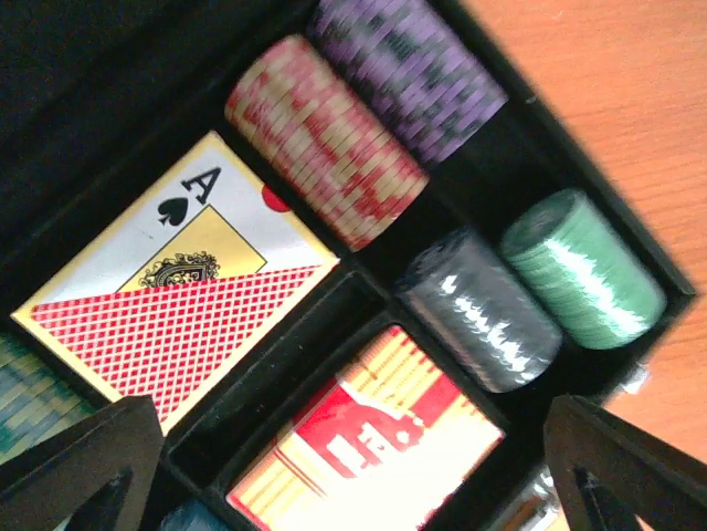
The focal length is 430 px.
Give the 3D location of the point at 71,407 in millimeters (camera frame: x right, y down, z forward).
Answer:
(-95, 48, 146)

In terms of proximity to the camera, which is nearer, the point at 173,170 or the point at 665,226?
the point at 173,170

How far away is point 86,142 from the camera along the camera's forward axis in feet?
0.451

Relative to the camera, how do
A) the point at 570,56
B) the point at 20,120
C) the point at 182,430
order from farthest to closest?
the point at 570,56
the point at 182,430
the point at 20,120

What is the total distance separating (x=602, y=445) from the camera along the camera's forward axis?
7.3cm

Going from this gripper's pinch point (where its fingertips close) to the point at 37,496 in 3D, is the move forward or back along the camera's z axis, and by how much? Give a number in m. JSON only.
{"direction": "back", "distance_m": 0.035}

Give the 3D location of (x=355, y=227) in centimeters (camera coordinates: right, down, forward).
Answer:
(0.2, -1.4, 15.3)

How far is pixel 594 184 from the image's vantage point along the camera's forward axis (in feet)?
0.569

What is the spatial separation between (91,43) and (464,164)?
0.145 meters

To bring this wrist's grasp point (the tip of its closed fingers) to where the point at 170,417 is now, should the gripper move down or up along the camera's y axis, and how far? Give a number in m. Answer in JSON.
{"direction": "down", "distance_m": 0.019}

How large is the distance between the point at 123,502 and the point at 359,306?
115 millimetres

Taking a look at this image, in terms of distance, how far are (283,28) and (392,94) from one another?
4.4 centimetres

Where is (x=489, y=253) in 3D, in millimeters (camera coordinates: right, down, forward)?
(53, -5, 162)

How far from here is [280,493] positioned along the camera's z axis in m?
0.161

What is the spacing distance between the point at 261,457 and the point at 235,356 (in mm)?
40

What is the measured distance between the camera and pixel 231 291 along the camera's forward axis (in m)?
0.156

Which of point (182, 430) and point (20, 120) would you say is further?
point (182, 430)

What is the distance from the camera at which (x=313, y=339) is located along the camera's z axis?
7.20 inches

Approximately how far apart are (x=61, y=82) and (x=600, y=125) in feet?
0.738

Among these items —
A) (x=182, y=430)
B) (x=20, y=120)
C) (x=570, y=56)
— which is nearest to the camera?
(x=20, y=120)

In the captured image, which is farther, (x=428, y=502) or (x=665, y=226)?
(x=665, y=226)

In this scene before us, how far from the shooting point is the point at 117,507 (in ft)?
0.264

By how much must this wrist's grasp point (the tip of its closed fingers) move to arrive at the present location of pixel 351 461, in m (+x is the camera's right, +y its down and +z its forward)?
(0.000, 0.040, 0.069)

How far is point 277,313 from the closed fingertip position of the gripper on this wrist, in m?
0.073

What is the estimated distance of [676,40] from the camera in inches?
8.48

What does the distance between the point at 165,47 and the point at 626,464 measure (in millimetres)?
164

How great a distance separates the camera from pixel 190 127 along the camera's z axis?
14.8 cm
